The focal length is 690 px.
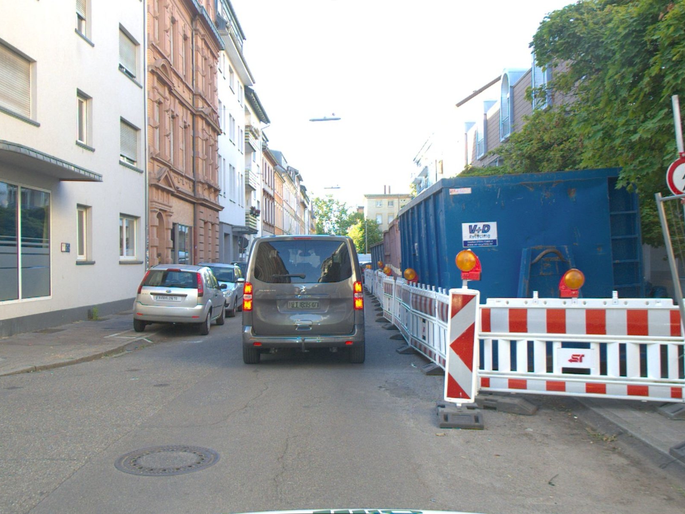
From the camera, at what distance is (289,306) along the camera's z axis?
9.67m

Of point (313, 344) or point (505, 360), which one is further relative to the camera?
point (313, 344)

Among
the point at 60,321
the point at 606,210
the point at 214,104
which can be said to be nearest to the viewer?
the point at 606,210

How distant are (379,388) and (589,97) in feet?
18.0

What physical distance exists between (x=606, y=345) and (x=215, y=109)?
92.9 feet

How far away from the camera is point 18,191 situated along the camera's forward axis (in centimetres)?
1427

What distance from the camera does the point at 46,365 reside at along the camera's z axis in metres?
10.2

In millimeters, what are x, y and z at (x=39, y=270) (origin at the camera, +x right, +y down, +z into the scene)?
(-6781, 293, 15344)

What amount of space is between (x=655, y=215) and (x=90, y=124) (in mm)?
14062

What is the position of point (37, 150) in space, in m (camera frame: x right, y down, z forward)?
(-6.72, -2.24, 15.12)

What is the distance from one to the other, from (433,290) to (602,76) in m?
3.68

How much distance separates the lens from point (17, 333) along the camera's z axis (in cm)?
1407

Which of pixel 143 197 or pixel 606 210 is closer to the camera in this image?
pixel 606 210

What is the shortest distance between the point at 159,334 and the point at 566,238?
9.37m

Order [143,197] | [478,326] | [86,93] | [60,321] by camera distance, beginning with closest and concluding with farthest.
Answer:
1. [478,326]
2. [60,321]
3. [86,93]
4. [143,197]

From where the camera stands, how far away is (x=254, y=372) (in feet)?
31.6

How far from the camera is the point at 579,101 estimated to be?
10.7 meters

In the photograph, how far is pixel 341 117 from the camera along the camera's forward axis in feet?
97.1

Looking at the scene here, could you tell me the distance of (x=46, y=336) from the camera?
13979 mm

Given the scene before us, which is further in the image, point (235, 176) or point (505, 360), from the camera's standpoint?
point (235, 176)

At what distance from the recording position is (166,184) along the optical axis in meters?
25.4

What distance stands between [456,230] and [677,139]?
2.97 metres

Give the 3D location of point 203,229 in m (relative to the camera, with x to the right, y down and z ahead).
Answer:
(-6.36, -1.19, 31.43)
